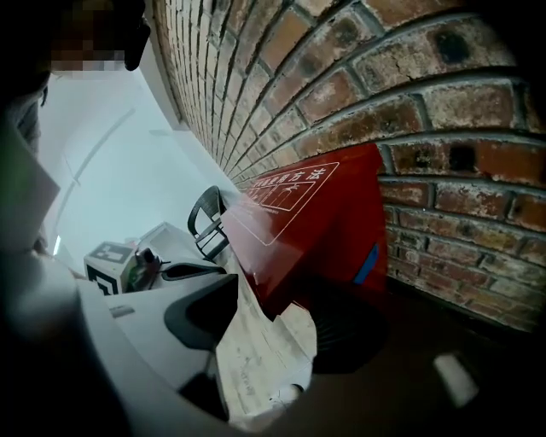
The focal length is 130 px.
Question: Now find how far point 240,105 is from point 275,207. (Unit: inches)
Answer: 13.9 in

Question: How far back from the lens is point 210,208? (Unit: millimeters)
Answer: 1285 mm

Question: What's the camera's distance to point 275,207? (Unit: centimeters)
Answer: 13.9 cm

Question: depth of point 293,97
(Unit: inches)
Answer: 7.1 in

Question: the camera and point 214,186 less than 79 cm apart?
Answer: No

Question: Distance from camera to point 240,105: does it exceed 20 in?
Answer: No

